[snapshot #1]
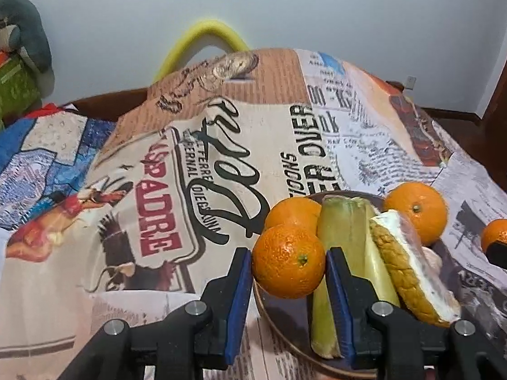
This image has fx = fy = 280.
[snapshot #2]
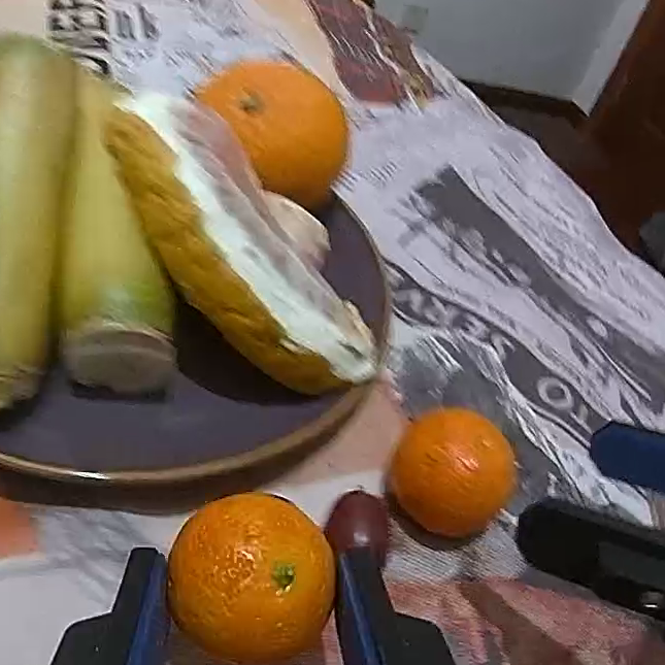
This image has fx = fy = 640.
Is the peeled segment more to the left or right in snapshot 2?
left
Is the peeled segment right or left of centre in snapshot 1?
right
